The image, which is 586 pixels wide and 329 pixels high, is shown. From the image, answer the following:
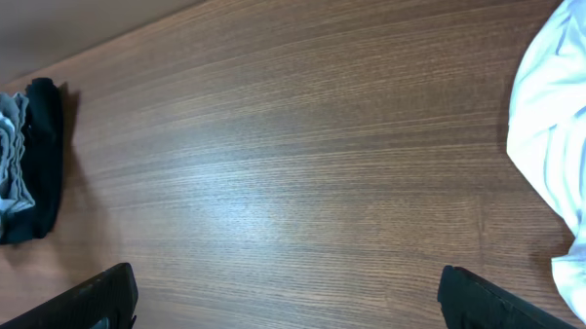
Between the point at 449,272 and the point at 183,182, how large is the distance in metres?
0.36

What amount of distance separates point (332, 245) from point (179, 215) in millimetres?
202

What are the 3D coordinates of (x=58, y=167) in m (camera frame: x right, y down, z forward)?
(-0.387, 0.006, 0.520)

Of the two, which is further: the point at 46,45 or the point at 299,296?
the point at 46,45

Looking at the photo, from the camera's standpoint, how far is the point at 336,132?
0.32 meters

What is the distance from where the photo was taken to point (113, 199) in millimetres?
456

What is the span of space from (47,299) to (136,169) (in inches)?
10.34

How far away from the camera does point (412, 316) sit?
0.27 meters

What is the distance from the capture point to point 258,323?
0.33m

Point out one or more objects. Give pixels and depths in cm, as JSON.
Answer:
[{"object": "black cloth", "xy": [47, 151], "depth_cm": 51.2}, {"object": "shorts", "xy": [3, 170], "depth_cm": 46.8}, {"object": "white garment", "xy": [570, 136], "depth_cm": 23.5}]

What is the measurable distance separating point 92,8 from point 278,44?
28.9 cm

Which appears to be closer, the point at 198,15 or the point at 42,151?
the point at 198,15

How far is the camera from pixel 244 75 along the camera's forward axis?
1.267ft

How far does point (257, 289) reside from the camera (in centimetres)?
33.6

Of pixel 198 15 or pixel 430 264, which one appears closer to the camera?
pixel 430 264

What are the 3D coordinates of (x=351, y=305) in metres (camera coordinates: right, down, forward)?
(0.054, 0.131, 0.292)

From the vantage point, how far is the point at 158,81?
452mm

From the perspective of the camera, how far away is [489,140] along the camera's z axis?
0.865 ft
